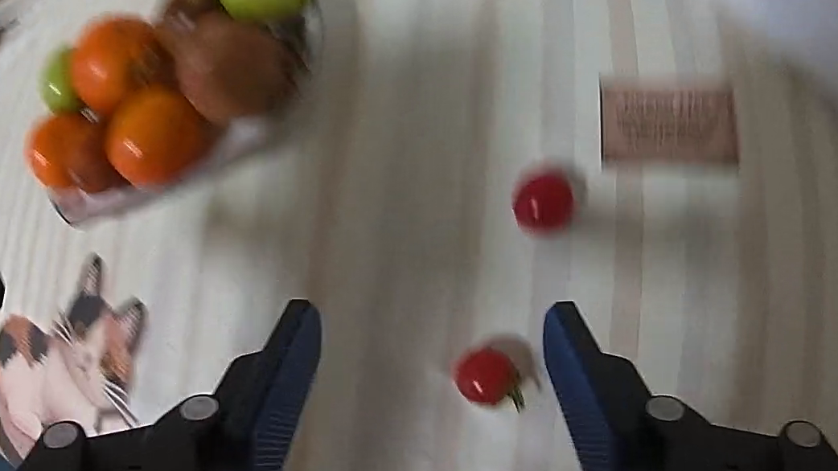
Seen from the reverse side of a transparent slide of this photo, which side of the brown card located at (650,126) is the small red cherry tomato located at (489,376) on: right or left?
Answer:
Right
Excluding the object nearer the left edge of the view, which one remains, the brown card located at (650,126) or the small red cherry tomato located at (489,376)?
Answer:
The brown card
